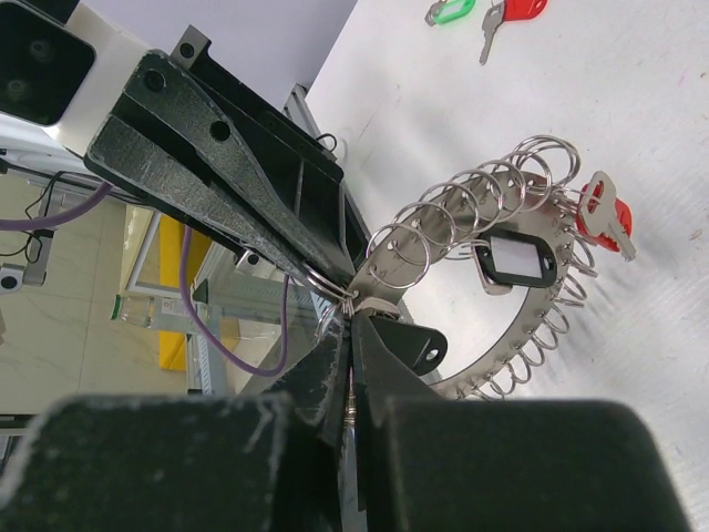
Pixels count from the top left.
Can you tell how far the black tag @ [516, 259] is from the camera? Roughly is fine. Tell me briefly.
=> The scene depth at the black tag @ [516, 259] is 178 millimetres.
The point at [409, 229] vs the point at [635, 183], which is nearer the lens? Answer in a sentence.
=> For the point at [409, 229] versus the point at [635, 183], closer to the camera is the point at [409, 229].
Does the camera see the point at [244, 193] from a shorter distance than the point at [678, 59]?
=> yes
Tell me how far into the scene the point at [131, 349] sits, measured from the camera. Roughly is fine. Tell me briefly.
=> The point at [131, 349] sits 2509 millimetres from the camera.
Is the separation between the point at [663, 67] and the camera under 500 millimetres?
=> yes
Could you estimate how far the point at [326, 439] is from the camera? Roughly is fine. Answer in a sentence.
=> Looking through the camera, the point at [326, 439] is about 45 millimetres away.
